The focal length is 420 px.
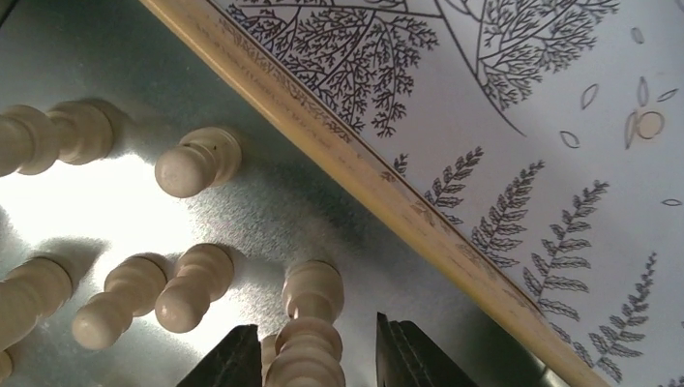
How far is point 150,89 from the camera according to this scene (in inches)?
4.20

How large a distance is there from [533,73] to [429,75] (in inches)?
1.10

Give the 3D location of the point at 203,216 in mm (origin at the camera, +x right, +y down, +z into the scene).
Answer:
(-39, 6, 115)

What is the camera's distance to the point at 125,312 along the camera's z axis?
0.327 feet

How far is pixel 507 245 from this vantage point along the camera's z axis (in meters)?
0.125

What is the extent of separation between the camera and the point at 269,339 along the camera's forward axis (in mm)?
124

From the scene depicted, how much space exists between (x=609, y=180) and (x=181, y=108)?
12.1cm

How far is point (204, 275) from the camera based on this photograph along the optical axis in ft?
0.344

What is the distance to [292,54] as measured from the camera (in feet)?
0.361

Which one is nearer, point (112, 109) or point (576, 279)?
point (112, 109)

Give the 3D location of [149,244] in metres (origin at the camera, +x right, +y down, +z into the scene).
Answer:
(-0.056, 0.015, 0.117)

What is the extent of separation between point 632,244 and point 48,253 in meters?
0.171

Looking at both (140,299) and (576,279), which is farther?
(576,279)

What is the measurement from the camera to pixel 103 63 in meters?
0.105

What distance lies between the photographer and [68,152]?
0.095m

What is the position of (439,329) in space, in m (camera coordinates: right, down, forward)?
(0.029, 0.041, 0.126)

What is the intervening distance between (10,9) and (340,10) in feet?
0.278

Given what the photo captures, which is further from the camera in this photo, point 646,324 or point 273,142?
point 646,324

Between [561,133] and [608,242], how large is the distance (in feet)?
0.120

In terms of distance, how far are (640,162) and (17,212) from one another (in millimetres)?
177

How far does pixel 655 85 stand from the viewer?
0.115 m
